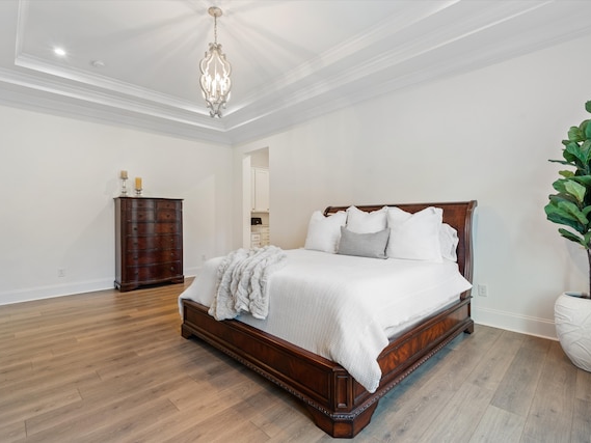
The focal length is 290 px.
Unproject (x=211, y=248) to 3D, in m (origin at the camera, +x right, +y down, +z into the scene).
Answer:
(-1.64, 0.52, 5.63)

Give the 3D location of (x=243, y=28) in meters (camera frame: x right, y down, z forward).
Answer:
(-0.51, -1.86, 2.81)

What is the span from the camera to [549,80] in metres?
2.58

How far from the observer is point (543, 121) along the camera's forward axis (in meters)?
2.60

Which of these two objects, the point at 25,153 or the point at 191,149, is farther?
the point at 191,149

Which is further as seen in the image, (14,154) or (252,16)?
(14,154)

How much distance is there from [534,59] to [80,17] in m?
4.05

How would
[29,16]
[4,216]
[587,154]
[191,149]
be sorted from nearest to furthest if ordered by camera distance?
[587,154], [29,16], [4,216], [191,149]

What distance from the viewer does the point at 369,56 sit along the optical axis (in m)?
3.15

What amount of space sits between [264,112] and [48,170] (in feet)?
10.3

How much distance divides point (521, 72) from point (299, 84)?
2326 mm

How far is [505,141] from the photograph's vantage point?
9.08 ft

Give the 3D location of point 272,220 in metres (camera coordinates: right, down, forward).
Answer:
(-0.40, -0.02, 5.08)

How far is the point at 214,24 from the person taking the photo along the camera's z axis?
108 inches

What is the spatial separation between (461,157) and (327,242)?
1.61 metres

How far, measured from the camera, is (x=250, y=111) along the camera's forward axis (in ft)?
15.6

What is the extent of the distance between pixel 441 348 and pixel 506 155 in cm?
186

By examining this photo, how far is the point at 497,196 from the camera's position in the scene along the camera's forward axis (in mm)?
2814

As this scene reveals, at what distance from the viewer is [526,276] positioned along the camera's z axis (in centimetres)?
268

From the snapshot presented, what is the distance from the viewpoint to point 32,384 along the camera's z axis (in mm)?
1839

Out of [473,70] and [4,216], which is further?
[4,216]

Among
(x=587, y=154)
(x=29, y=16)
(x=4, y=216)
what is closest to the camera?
(x=587, y=154)

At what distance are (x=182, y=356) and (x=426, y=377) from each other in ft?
5.78
